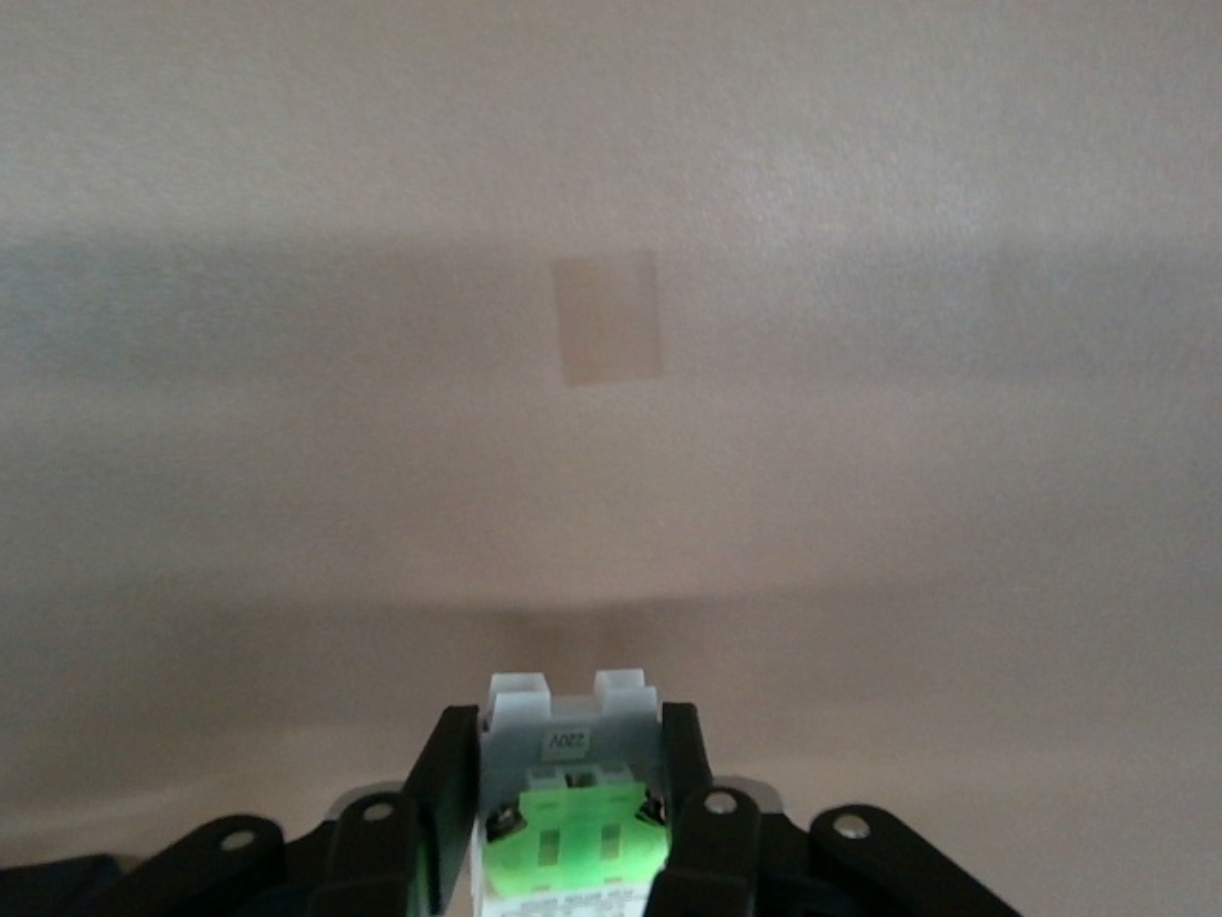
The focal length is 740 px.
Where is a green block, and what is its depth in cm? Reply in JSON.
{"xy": [569, 828], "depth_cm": 13.8}
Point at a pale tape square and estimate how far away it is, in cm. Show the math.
Position in the image: (608, 318)
Opposite edges: (602, 256), (615, 380)
Span in pixels = √((615 − 602)² + (380 − 256)²) = 125 px
Real span ≈ 2.9 cm
Depth = focal length × real span / span in pixels = 740 × 2.9 / 125 = 17.2 cm
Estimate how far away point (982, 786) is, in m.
0.22
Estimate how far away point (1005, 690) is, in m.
0.21
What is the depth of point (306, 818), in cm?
20.4
